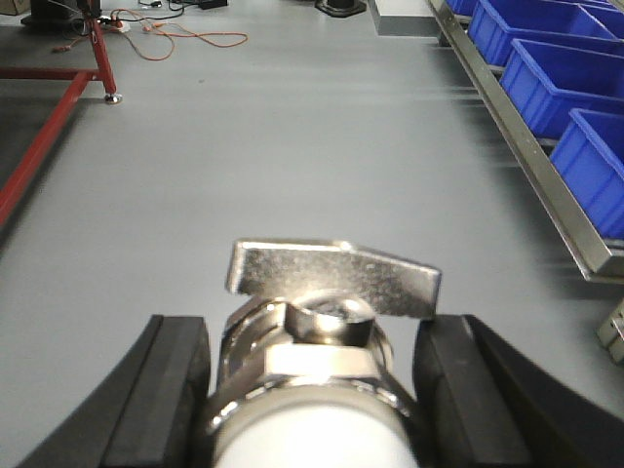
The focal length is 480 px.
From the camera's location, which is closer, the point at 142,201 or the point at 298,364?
the point at 298,364

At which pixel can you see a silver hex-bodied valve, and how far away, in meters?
(301, 375), 0.098 meters

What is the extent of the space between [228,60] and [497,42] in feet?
4.186

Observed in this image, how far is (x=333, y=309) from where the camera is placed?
108 millimetres

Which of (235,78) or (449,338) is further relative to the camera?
(235,78)

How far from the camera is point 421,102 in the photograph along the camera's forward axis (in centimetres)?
222.4

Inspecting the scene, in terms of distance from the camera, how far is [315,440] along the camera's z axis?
88 millimetres

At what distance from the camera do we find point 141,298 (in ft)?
4.614

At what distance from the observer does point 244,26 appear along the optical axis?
274.2 centimetres

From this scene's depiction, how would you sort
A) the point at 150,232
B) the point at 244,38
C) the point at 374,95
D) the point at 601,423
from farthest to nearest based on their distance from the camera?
the point at 244,38, the point at 374,95, the point at 150,232, the point at 601,423

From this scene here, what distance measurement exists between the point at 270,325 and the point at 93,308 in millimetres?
1420

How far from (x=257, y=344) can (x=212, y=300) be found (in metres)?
1.333

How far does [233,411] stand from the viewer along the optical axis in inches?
3.81

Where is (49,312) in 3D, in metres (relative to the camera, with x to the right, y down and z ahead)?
(-0.737, 0.265, 1.367)

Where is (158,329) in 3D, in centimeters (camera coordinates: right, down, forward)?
(-3.6, 2.6, 11.3)

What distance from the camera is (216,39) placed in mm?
2619

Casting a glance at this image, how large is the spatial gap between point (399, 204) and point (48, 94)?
1.643m

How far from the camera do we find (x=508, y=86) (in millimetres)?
1771
